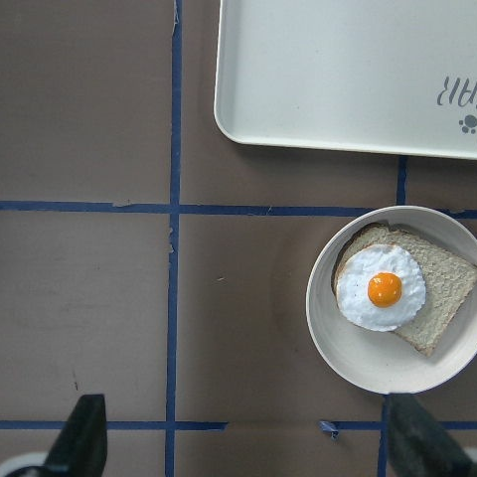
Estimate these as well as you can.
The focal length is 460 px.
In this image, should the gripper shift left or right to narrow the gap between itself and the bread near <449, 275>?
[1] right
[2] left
[1]
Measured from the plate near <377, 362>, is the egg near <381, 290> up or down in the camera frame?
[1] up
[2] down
[1]
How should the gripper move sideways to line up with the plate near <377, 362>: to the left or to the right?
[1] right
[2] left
[1]
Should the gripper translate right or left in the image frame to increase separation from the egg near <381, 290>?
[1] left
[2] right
[1]
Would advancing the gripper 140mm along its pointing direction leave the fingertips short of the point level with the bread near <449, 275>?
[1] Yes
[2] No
[1]
